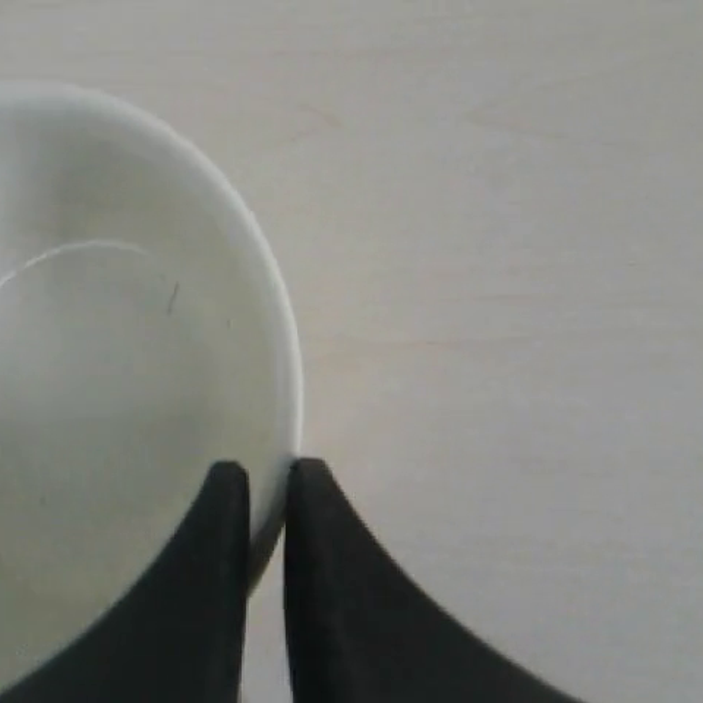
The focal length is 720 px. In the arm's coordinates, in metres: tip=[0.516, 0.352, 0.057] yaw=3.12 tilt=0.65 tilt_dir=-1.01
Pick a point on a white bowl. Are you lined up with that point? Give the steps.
White bowl: at (54, 396)
Spot straight below the gripper: (350, 497)
Gap right in the image: about -0.070 m
Gap up in the image: about 0.023 m
Image right, in the arm's axes = (cos(yaw), sin(yaw)) = (cos(3.12), sin(3.12)) = (-1.000, 0.022)
Image up, in the arm's axes = (-sin(yaw), cos(yaw)) = (-0.022, -1.000)
Move = gap right * image right + gap up * image up = -0.070 * (-1.000, 0.022) + 0.023 * (-0.022, -1.000) = (0.069, -0.025) m
Goal = tip + move = (0.516, 0.352) + (0.069, -0.025) = (0.585, 0.327) m
Length of the move = sqrt(0.069^2 + (-0.025)^2) = 0.073 m
Lined up (within 0.02 m)? 0.073 >= 0.02, so no
